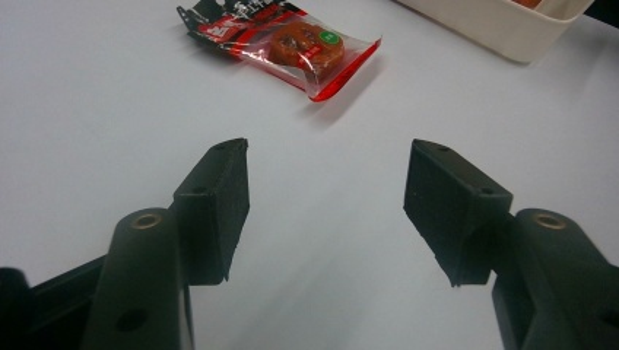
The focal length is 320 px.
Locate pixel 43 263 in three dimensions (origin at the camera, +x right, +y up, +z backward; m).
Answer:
(-0.121, -0.040, -0.143)

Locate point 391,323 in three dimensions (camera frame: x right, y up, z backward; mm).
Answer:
(40, -71, -152)

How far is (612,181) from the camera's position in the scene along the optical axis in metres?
0.242

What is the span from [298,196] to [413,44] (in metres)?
0.226

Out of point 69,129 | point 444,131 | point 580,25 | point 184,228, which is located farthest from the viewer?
point 580,25

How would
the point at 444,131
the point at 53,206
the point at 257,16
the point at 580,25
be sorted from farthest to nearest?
the point at 580,25, the point at 257,16, the point at 444,131, the point at 53,206

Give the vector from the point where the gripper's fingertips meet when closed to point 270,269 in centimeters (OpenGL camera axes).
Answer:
(-2.4, -5.2, -5.1)

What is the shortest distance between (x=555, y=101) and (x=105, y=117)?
0.377m

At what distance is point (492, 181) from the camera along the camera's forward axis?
0.080m

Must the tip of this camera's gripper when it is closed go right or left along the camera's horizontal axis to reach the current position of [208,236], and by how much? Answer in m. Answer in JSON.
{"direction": "left", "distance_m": 0.029}

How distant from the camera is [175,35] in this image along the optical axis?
26.4 cm

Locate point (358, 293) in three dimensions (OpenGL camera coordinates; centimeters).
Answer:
(2.5, -5.9, -15.8)

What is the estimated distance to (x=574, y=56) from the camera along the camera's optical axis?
0.362 meters

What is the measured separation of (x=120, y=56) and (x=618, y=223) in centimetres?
37.7

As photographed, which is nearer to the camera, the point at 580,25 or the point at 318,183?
the point at 318,183

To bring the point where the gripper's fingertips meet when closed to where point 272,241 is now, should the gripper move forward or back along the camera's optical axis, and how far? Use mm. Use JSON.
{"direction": "forward", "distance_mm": 60}

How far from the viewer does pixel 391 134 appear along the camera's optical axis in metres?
0.233

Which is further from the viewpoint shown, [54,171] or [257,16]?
[257,16]

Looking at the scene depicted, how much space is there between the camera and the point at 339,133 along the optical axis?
22.5 cm

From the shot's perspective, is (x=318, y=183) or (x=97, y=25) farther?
(x=97, y=25)

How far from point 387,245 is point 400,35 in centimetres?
24.2

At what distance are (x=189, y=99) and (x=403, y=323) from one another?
19.3 centimetres

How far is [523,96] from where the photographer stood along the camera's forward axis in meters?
0.294

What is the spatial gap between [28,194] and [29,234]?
2.4 cm

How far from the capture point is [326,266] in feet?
0.539

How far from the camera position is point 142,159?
18.5cm

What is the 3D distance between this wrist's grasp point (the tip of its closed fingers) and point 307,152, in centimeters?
10.2
